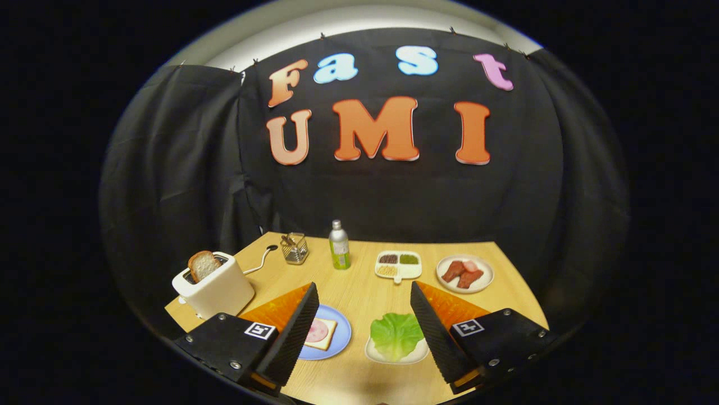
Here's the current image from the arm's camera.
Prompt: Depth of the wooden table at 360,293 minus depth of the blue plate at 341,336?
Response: ~7.3 inches

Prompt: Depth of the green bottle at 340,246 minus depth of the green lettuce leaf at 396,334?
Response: ~10.7 inches

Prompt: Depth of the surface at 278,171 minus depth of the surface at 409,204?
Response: ~6.6 inches

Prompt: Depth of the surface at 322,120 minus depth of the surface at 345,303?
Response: ~11.9 inches

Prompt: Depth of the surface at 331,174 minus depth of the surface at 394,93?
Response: ~9.3 inches

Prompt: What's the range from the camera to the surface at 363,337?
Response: ~13.4 inches

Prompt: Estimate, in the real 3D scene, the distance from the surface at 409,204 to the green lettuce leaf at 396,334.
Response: ~24.5 inches

